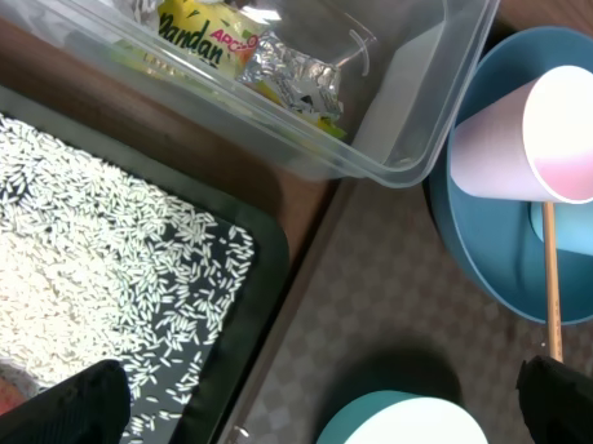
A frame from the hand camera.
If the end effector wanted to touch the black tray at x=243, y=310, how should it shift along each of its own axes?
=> The fingertips will meet the black tray at x=243, y=310 after a gripper-frame move of 4.6 cm to the left, 8.0 cm down and 13.5 cm forward.
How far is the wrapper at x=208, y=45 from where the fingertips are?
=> It's 20.6 cm.
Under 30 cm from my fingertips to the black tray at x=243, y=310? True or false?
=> True
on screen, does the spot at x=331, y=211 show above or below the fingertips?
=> The spot at x=331, y=211 appears above the fingertips in the 2D image.
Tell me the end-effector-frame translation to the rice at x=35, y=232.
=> In the end effector's own frame, reaching the rice at x=35, y=232 takes a move of 14.6 cm to the left, 2.2 cm down and 12.1 cm forward.
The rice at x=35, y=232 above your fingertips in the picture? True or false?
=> True.
